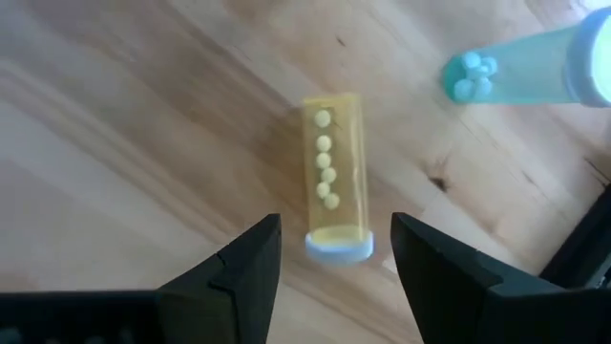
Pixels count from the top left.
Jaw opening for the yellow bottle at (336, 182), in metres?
0.027m
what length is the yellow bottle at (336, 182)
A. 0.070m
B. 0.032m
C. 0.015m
A
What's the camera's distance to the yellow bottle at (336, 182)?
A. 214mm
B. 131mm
B
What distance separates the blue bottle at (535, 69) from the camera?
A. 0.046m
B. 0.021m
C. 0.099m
C
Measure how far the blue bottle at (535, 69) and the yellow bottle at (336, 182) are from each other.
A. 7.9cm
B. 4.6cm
A
